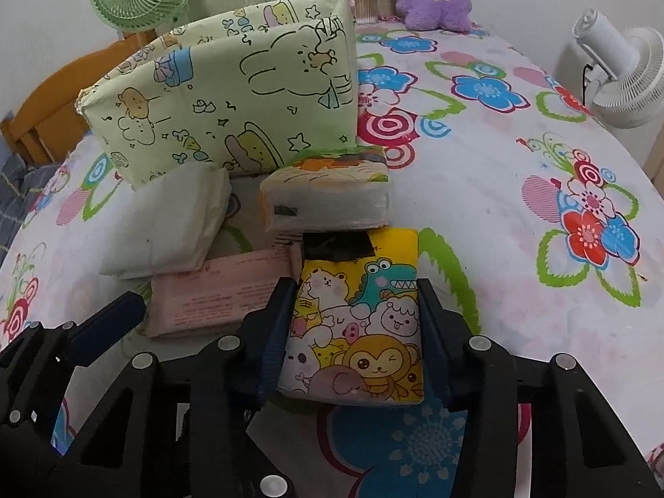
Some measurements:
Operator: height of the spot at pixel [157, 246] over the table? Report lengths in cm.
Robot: About 2.3 cm.
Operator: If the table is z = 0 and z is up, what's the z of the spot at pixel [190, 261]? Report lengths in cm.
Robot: About 1.6 cm.
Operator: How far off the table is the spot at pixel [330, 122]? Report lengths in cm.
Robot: About 3.7 cm.
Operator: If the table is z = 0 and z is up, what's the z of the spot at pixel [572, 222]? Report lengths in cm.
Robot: About 0.0 cm.
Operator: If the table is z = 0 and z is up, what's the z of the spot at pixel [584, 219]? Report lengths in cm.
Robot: About 0.0 cm.
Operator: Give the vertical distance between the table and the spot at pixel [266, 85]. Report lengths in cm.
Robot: About 6.5 cm.
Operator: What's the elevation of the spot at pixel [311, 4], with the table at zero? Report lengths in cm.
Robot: About 8.8 cm.
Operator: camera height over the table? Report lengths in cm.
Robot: About 12.4 cm.
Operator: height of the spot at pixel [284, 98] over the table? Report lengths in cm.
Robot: About 5.6 cm.
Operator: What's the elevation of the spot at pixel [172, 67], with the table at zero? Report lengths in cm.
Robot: About 9.1 cm.
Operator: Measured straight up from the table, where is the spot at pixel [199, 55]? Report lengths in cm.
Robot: About 9.2 cm.
